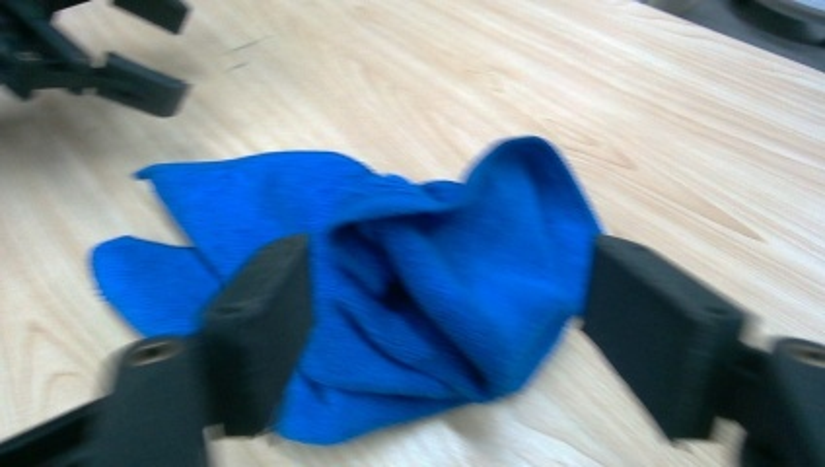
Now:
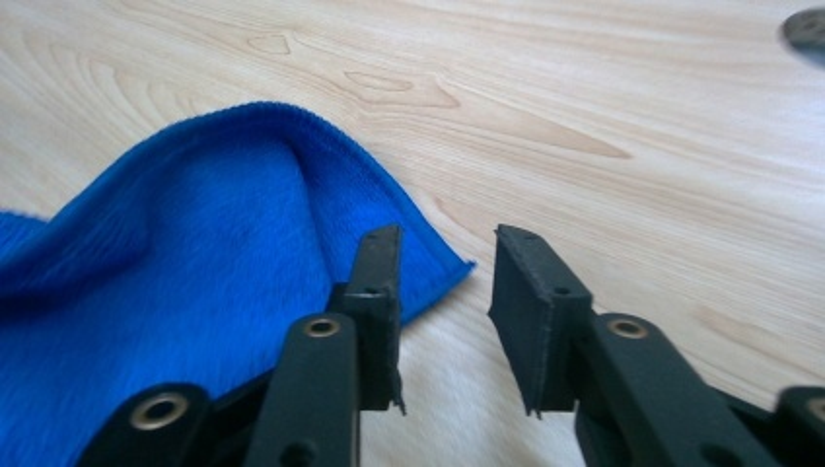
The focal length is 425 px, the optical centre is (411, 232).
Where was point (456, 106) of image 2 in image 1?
[632, 168]
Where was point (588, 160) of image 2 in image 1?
[731, 235]
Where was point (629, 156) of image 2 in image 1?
[763, 240]
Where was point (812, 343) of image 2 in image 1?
out of view
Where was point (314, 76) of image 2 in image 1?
[521, 115]
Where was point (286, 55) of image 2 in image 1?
[499, 92]
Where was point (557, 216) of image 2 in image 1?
[705, 268]
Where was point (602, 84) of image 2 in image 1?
[746, 182]
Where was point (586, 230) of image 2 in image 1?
[726, 283]
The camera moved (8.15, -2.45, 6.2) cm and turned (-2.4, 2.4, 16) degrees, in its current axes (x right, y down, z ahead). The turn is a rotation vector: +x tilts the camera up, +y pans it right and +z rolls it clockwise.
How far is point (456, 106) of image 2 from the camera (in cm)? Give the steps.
Match in image 1: (632, 168)
Lens distortion: small
Corrected for the turn = (632, 168) rotated by (2.4, -2.4, -16) degrees = (584, 96)
Parallax in x = 584 − 456 = 128 px
Pixels from centre = 584 − 411 = 173 px
Depth = (focal length × move right − pixels from centre × move ahead) ÷ parallax = (425 × 8.15 − 173 × 6.2) ÷ 128 = (3463.75 − 1072.6) ÷ 128 = 2391.15 ÷ 128 = 18.7 cm
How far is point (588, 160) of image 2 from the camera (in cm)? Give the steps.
Match in image 1: (731, 235)
Lens distortion: small
Corrected for the turn = (731, 235) rotated by (2.4, -2.4, -16) degrees = (692, 134)
Parallax in x = 692 − 588 = 104 px
Pixels from centre = 692 − 411 = 281 px
Depth = (focal length × move right − pixels from centre × move ahead) ÷ parallax = (425 × 8.15 − 281 × 6.2) ÷ 104 = (3463.75 − 1742.2) ÷ 104 = 1721.55 ÷ 104 = 16.6 cm
